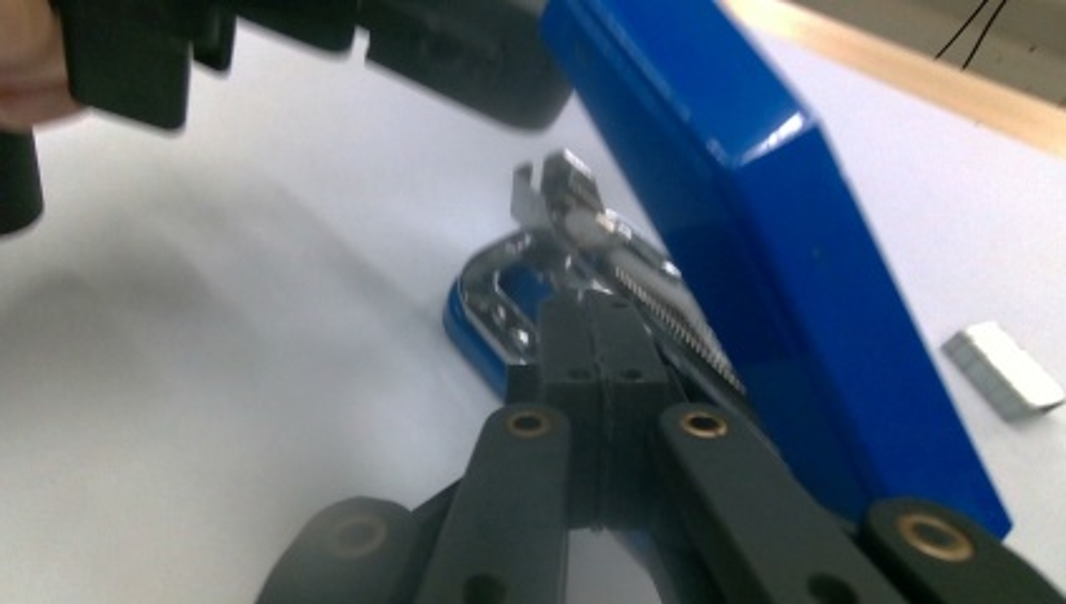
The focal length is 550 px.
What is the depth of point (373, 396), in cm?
13.2
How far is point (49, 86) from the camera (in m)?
0.098
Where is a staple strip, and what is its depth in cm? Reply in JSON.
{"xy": [1006, 368], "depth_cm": 13.7}
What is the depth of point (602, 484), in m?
0.067
